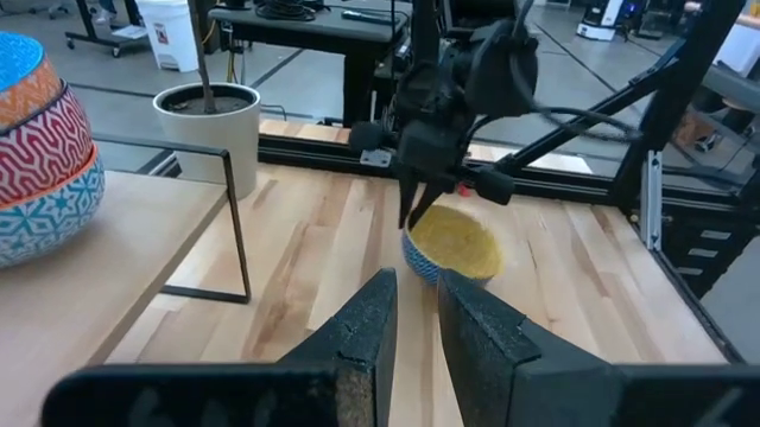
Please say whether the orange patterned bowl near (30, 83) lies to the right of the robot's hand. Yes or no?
no

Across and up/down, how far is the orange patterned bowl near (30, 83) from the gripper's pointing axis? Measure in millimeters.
left: 194, then up: 53

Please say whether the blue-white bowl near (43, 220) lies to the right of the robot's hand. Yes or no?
no

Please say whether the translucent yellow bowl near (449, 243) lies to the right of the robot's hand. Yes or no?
yes

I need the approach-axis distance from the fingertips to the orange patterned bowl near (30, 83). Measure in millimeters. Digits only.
113

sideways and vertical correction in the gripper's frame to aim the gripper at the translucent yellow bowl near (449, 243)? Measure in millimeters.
right: 70, then down: 138

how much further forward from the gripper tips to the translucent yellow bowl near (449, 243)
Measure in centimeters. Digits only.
33.9

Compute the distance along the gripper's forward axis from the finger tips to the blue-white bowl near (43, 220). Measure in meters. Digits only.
0.105

